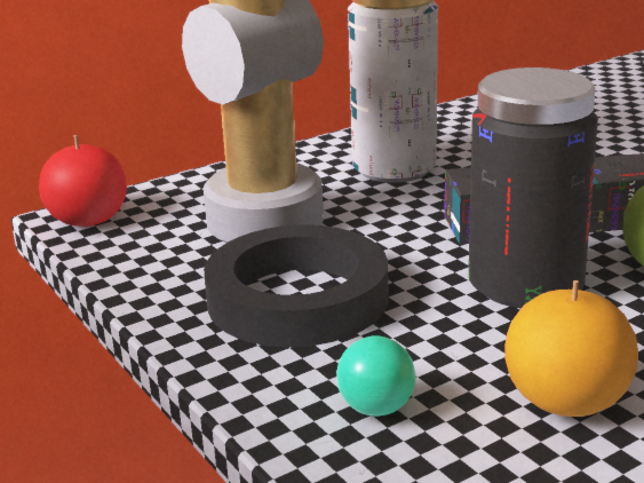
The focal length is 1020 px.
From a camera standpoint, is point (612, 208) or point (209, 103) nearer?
point (612, 208)

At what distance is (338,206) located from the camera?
752 mm

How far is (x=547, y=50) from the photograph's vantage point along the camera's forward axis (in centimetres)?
137.2

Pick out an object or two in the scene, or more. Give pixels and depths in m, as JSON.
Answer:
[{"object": "jar", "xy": [394, 76], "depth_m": 0.744}, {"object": "ball", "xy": [375, 375], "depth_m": 0.495}]

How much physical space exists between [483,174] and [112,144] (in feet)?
1.898

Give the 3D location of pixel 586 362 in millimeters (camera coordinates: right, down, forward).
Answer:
(124, 56, 477)

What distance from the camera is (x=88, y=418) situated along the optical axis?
46.12 inches

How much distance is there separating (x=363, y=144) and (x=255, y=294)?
23.0cm

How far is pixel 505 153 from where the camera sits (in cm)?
56.5

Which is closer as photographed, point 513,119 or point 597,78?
point 513,119

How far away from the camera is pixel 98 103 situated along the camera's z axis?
3.418 feet

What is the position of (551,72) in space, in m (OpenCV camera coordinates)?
(0.134, -0.099, 0.593)

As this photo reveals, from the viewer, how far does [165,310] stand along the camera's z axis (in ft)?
2.045

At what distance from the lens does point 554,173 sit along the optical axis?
1.848ft

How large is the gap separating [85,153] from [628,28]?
0.979m

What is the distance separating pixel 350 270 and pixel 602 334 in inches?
7.85

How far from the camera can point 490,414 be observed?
515mm

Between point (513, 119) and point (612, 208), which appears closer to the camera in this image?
point (513, 119)
